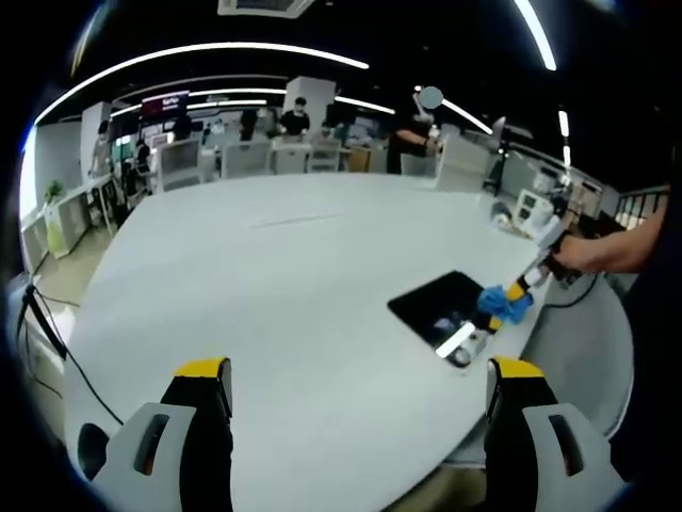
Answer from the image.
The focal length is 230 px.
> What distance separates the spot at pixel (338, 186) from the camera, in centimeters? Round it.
~100cm
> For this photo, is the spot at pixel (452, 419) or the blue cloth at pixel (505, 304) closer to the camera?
The spot at pixel (452, 419)
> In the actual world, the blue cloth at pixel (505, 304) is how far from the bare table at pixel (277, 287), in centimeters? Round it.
~42cm
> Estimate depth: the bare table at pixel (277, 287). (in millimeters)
~362mm
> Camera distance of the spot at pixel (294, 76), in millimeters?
~3540mm
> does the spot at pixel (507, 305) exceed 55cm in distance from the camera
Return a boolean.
False
